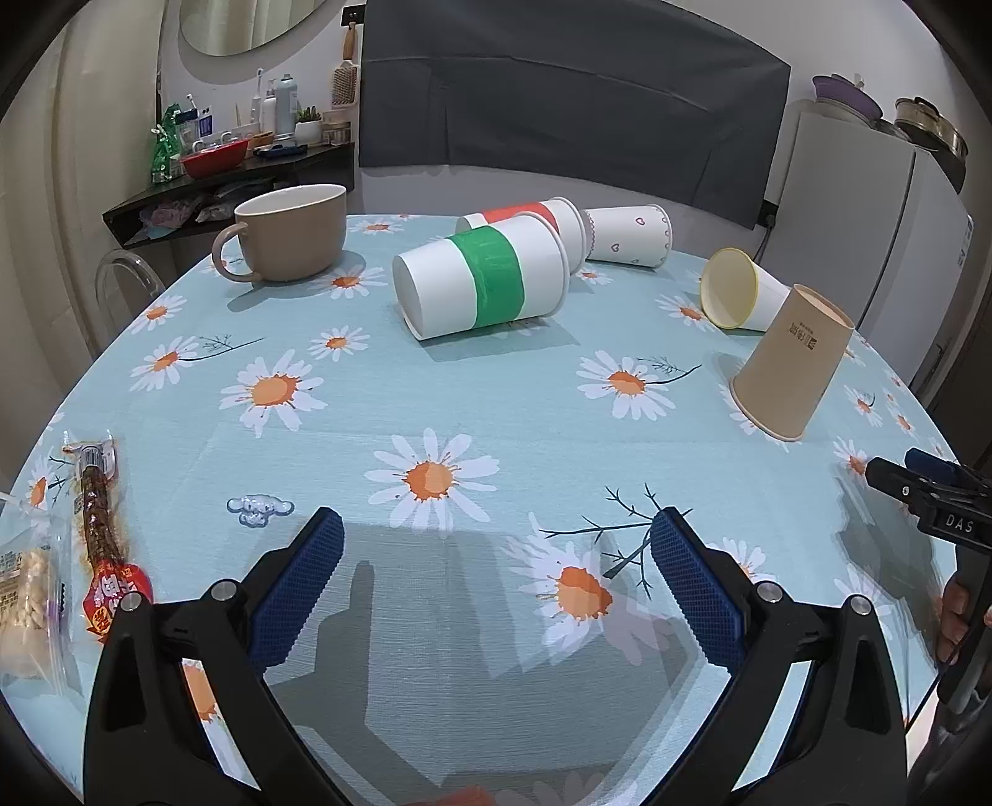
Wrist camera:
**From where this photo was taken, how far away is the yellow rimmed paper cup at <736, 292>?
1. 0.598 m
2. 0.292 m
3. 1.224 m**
2.

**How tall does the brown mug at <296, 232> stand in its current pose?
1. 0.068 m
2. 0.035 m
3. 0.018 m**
1.

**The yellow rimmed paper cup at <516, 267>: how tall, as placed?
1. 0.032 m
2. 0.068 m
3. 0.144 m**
2.

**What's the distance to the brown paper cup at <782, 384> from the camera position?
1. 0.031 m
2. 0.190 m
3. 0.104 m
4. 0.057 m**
2.

